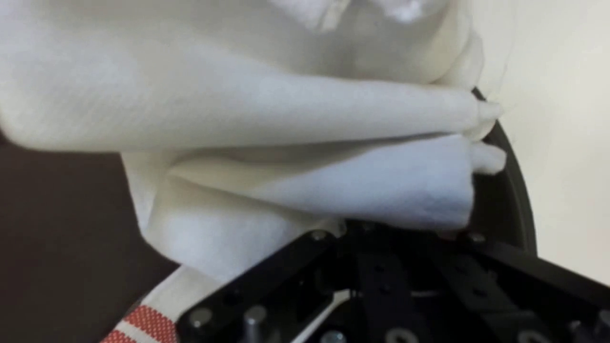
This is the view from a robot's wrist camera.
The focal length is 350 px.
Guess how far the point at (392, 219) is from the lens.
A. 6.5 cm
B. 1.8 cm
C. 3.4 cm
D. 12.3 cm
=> D
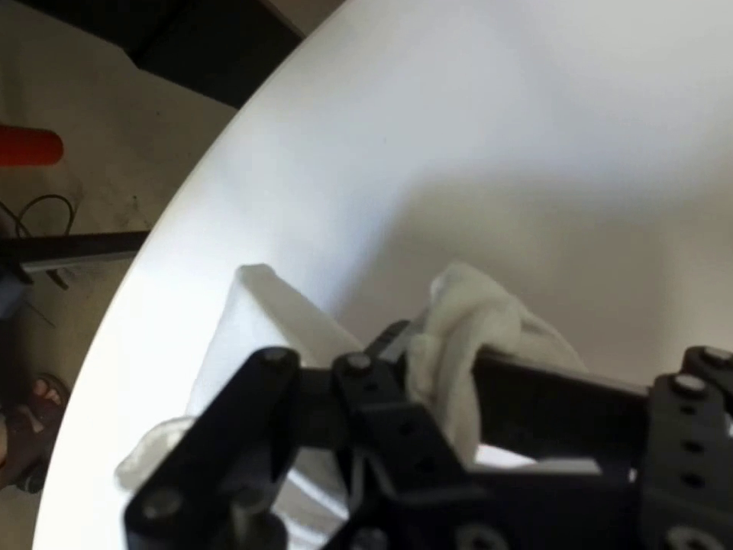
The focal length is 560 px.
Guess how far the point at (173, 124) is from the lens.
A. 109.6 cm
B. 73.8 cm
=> A
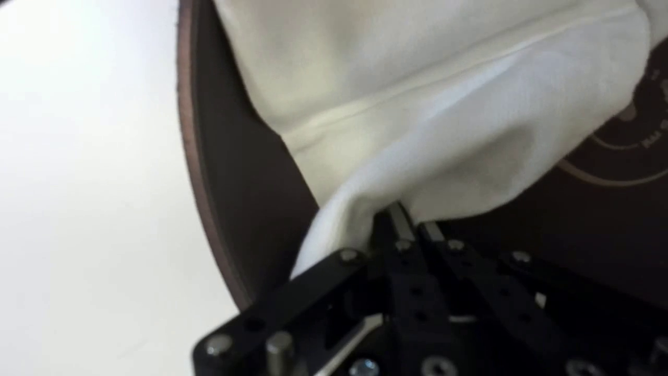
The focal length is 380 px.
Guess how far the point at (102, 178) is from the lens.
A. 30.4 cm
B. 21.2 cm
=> B
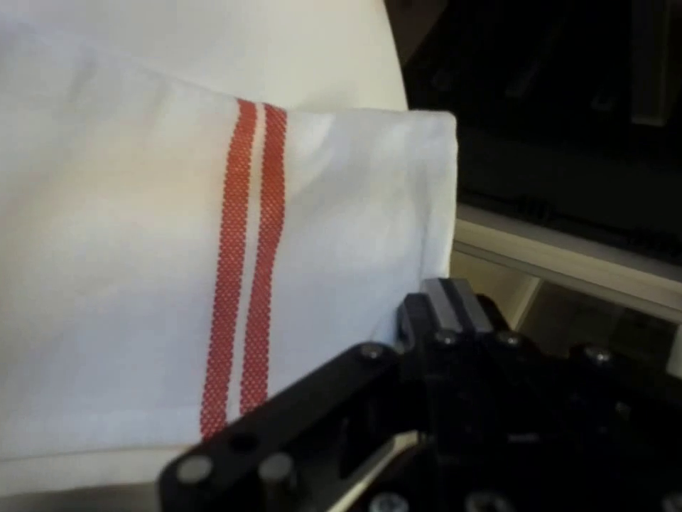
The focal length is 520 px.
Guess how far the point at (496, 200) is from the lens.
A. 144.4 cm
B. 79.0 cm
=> A
